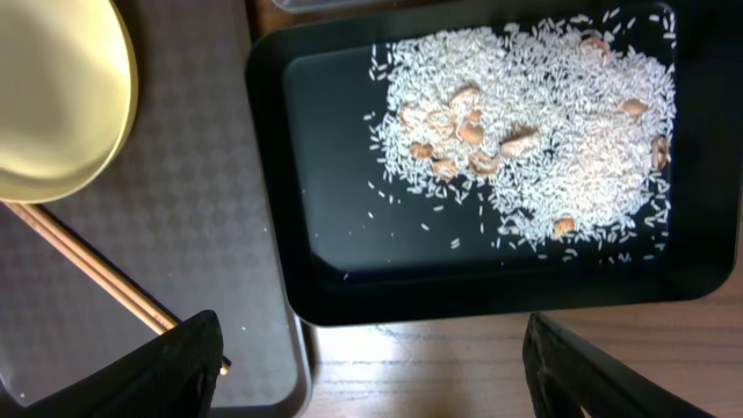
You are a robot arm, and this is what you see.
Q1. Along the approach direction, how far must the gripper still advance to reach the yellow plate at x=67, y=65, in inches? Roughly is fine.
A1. About 8in

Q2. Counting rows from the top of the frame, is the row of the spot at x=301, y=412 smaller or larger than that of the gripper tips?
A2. Larger

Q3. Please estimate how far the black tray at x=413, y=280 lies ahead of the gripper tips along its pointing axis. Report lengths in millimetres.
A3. About 159mm

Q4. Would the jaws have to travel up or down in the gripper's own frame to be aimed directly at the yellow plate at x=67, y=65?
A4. Up

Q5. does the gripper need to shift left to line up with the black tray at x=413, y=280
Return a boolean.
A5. False

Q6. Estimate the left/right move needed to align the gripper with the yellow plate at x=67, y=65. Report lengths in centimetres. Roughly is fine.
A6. Left 21cm

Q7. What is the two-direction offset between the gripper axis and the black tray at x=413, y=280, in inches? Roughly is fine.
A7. Right 1in, then down 4in

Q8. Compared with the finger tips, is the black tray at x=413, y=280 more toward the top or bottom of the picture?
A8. Top

